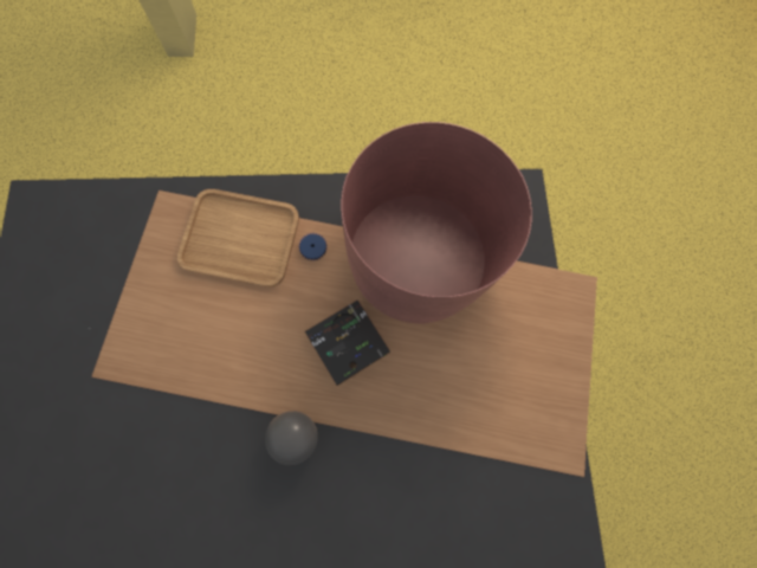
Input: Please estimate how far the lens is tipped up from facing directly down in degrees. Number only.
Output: 16
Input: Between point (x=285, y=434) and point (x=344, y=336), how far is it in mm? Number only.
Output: 160
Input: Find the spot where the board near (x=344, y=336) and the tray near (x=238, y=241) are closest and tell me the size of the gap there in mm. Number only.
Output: 83
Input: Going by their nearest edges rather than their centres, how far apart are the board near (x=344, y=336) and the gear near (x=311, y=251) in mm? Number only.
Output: 86
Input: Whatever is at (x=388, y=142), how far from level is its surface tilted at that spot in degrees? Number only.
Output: 90
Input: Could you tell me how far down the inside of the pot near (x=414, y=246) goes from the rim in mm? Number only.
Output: 180
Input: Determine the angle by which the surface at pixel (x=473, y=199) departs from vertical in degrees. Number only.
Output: 3
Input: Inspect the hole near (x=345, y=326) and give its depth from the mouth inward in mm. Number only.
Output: 9
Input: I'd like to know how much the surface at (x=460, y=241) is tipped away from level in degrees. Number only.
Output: 0
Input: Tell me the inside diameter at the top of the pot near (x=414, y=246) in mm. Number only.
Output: 217
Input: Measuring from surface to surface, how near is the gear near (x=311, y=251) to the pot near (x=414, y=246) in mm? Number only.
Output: 35
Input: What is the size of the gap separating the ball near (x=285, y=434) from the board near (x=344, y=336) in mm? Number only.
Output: 56
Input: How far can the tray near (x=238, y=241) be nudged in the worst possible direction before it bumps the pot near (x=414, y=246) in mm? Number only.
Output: 85
